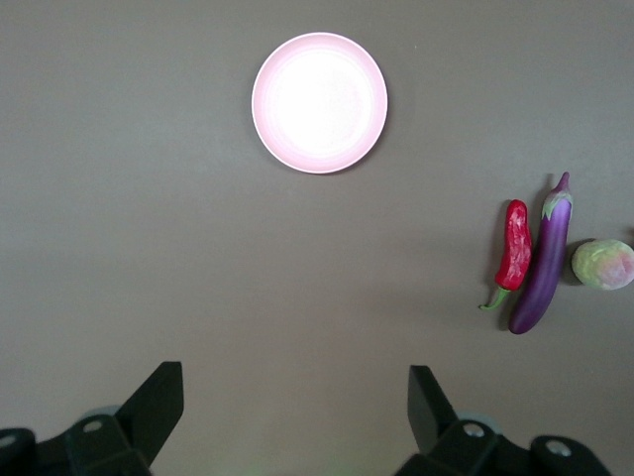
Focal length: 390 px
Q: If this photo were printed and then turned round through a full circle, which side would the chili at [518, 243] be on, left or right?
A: right
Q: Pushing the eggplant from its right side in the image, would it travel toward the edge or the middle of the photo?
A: the middle
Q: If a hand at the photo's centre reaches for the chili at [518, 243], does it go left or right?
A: right
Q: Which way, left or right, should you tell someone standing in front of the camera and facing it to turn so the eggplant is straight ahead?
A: left
